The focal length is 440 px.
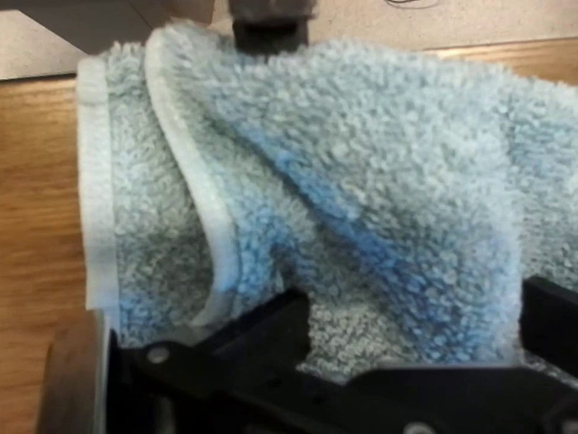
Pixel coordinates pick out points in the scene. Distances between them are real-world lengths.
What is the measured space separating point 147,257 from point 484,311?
9.7 centimetres

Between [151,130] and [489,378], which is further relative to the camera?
[151,130]

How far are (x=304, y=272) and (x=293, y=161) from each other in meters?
0.033

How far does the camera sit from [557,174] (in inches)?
4.99

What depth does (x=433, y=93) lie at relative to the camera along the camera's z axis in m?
0.121

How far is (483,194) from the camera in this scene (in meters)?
0.118

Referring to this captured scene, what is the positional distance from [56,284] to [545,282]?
14.6 cm

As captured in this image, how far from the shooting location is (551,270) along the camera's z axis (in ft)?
0.429

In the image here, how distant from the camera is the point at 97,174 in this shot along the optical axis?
0.127m

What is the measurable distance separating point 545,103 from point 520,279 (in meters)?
0.052

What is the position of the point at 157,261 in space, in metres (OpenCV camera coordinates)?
(-0.038, 0.013, 0.131)

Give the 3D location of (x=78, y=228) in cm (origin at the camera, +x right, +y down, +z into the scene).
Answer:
(-6.4, 0.3, 13.9)

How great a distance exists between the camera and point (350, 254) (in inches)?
4.94

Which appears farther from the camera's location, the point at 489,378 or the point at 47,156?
the point at 47,156

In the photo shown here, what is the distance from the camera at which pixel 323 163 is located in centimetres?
11.9

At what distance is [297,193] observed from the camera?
126 millimetres

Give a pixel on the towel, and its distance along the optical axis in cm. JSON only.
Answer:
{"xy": [387, 133], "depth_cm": 11.8}
